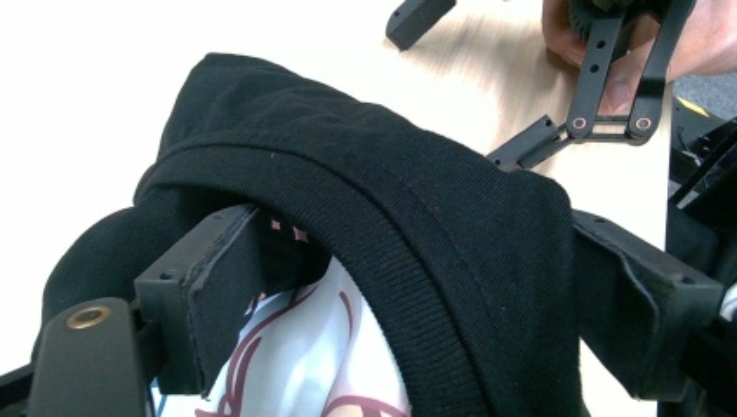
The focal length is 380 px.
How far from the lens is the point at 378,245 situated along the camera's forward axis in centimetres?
7.0

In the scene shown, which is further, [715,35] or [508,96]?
[508,96]

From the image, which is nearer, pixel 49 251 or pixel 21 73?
pixel 49 251

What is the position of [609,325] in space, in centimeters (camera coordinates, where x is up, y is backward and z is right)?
(-2.4, -7.6, 4.9)

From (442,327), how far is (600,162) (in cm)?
20.1

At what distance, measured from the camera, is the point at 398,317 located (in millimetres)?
65

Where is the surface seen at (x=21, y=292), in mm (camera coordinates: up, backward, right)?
(-32, -142, -131)

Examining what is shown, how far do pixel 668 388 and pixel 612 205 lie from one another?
0.164m

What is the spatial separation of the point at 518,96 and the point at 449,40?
2.22 inches

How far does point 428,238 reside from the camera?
0.069m

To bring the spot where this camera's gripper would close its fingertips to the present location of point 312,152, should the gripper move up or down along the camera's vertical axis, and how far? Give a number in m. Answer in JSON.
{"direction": "up", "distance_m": 0.019}

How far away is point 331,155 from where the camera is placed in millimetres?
78

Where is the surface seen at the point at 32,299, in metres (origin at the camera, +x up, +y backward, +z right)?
(-0.034, -0.141, -0.127)

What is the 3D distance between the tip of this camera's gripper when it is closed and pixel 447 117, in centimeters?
12.0

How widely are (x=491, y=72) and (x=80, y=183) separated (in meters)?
0.225

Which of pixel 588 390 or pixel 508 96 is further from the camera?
pixel 508 96

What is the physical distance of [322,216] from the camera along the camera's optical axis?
7.4 cm

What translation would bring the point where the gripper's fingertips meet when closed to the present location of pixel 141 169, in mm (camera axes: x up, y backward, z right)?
(25, -56, -112)

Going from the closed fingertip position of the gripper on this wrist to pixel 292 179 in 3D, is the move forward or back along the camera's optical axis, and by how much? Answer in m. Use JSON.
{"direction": "back", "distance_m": 0.035}

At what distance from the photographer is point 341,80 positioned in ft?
0.690

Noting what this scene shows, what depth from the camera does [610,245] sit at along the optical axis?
7.6 cm

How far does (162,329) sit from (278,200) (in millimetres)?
31

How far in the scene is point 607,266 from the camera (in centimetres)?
7.6

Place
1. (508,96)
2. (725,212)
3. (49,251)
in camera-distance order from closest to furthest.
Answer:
(49,251) → (508,96) → (725,212)

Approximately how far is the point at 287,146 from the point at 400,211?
0.030 metres

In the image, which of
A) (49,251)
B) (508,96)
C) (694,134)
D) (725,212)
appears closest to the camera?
(49,251)

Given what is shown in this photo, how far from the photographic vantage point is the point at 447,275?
0.067 m
